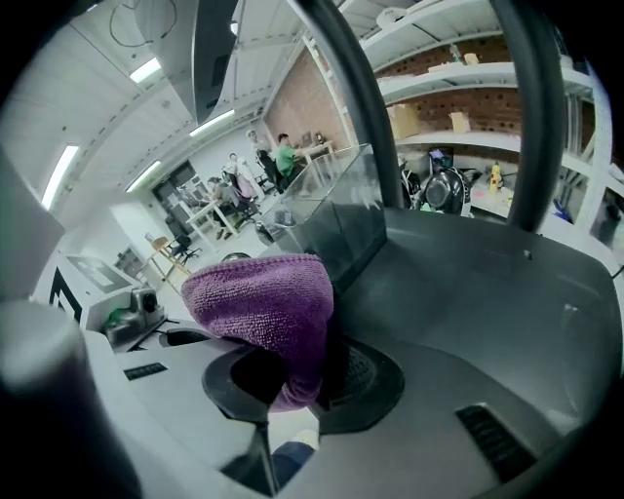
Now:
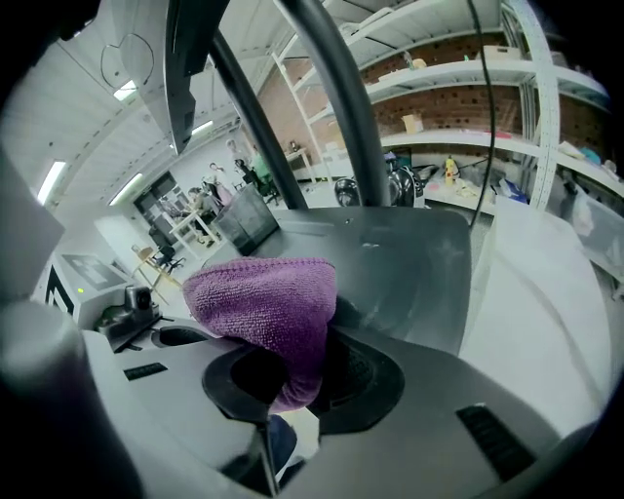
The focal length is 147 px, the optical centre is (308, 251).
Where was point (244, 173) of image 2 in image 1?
[265, 165]
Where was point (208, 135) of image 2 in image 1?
[229, 125]
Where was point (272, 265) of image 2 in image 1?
moved
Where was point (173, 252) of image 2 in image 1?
[189, 242]
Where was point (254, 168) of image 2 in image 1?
[276, 160]
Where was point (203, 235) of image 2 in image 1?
[221, 226]
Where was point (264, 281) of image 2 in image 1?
moved
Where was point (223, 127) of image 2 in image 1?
[245, 117]
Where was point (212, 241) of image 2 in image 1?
[229, 232]
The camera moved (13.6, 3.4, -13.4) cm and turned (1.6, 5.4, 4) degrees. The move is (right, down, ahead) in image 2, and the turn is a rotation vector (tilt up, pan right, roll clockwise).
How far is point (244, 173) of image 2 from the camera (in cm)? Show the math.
In image 1: (265, 165)
Lens distortion: too large to triangulate
Depth by eye ≈ 269.9 cm
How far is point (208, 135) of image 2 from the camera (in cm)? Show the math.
In image 1: (229, 125)
Lens distortion: too large to triangulate
Depth by eye ≈ 357.8 cm
